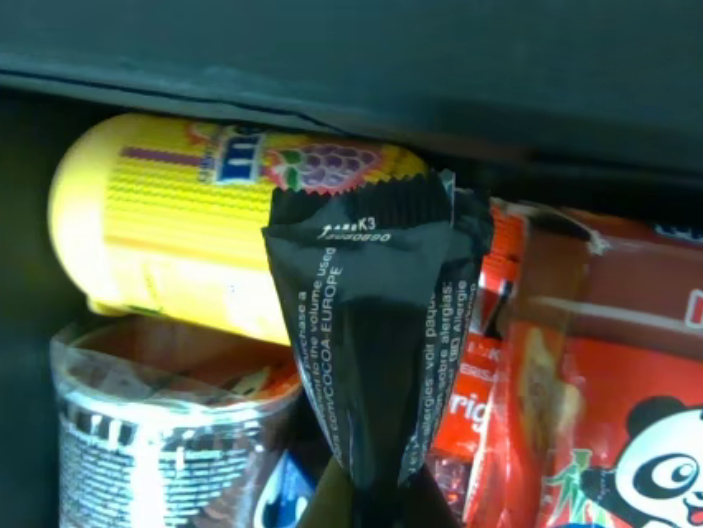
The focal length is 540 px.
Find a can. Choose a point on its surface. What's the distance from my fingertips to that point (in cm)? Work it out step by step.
Where the fingertips would meet: at (374, 491), depth ≈ 9.5 cm
Can: at (177, 393), depth ≈ 13.0 cm
Ahead = object depth − fingertip depth = 13.0 − 9.5 = 3.5 cm
Right of the fingertips ≈ -4.8 cm
Down from the fingertips ≈ -1.1 cm
Total distance = √(ahead² + right² + down²) = √(3.5² + (-4.8)² + (-1.1)²) = 6.0 cm
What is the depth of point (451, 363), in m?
0.08
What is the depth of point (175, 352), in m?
0.15
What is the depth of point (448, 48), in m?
0.09
